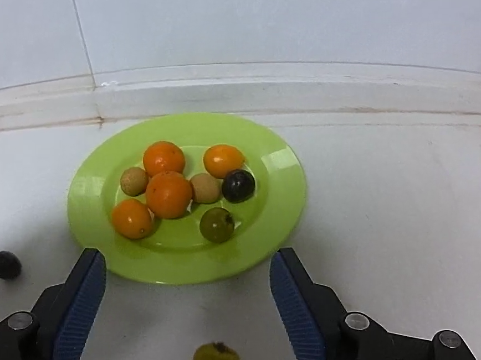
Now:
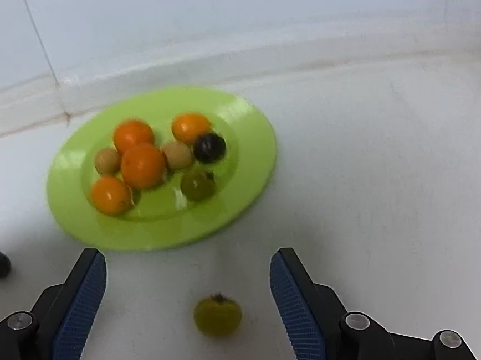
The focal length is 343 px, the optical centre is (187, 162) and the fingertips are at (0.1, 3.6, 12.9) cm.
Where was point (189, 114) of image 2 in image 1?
[224, 146]
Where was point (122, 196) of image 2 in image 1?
[143, 223]
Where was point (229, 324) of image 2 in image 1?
out of view
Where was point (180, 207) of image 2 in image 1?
[198, 243]
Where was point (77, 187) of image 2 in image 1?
[99, 200]
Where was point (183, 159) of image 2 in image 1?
[209, 193]
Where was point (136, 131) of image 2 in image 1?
[167, 156]
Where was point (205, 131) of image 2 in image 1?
[237, 168]
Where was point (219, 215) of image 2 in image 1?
[235, 260]
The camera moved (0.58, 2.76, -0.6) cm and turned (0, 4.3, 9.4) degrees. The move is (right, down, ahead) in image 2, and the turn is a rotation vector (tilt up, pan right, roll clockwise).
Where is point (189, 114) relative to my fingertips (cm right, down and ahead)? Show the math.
Same point in image 1: (224, 146)
Lens distortion: small
Without the rotation = (224, 146) rotated by (0, -4.3, -9.4) degrees = (195, 142)
Disparity in y = 142 - 114 = 28 px
Pixels from centre = 142 - 162 = -20 px
Depth = (focal length * move down - pixels from centre * move ahead) / disparity = (343 * 2.76 - (-20) * (-0.6)) / 28 = (946.68 - 12) / 28 = 934.68 / 28 = 33.4 cm
Right of the camera = (x - centre x) * depth / focal length = (189 - 187) * 33.4 / 343 = 0.2 cm
Down from the camera = (y - centre y) * depth / focal length = (114 - 162) * 33.4 / 343 = -4.7 cm
Offset = (right, down, depth) - fingertips = (0.2, -4.7, 33.4) - (0.1, 3.6, 12.9) = (0.1, -8.3, 20.5) cm
If I closed now, would that point be between the fingertips? no
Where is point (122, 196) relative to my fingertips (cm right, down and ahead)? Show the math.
Same point in image 1: (143, 223)
Lens distortion: small
Without the rotation = (143, 223) rotated by (0, -4.3, -9.4) degrees = (127, 232)
Disparity in y = 232 - 196 = 36 px
Pixels from centre = 232 - 162 = 70 px
Depth = (focal length * move down - pixels from centre * move ahead) / disparity = (343 * 2.76 - 70 * (-0.6)) / 36 = (946.68 - (-42)) / 36 = 988.68 / 36 = 27.5 cm
Right of the camera = (x - centre x) * depth / focal length = (122 - 187) * 27.5 / 343 = -5.2 cm
Down from the camera = (y - centre y) * depth / focal length = (196 - 162) * 27.5 / 343 = 2.7 cm
Offset = (right, down, depth) - fingertips = (-5.2, 2.7, 27.5) - (0.1, 3.6, 12.9) = (-5.3, -0.9, 14.6) cm
If I closed now, would that point be between the fingertips? no
